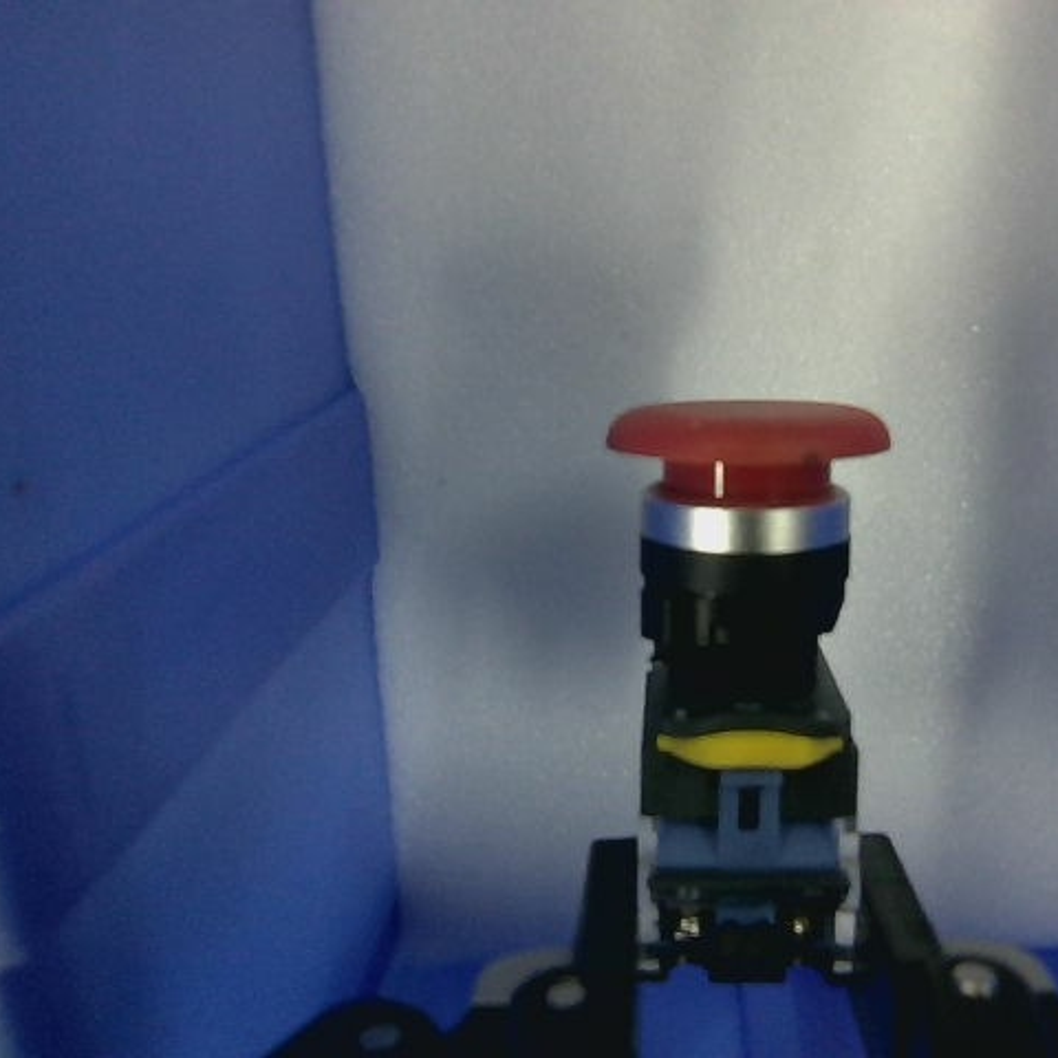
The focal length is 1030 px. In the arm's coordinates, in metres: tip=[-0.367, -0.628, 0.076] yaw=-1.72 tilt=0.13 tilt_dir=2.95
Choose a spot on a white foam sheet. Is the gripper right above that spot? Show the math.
White foam sheet: pixel (1039, 232)
Where the gripper would land: (739, 897)
Offset right in the image ~ 0.054 m
Offset up in the image ~ 0.100 m
Image right, in the arm's axes = (cos(yaw), sin(yaw)) = (cos(-1.72), sin(-1.72)) = (-0.149, -0.989)
Image up, in the arm's axes = (-sin(yaw), cos(yaw)) = (0.989, -0.149)
Move = offset right * image right + offset up * image up = 0.054 * (-0.149, -0.989) + 0.100 * (0.989, -0.149) = (0.091, -0.068) m
Goal = tip + move = (-0.367, -0.628) + (0.091, -0.068) = (-0.276, -0.696) m
Length of the move = sqrt(0.091**2 + (-0.068)**2) = 0.114 m
Lined up (within 0.02 m)? 0.114 >= 0.02, so no
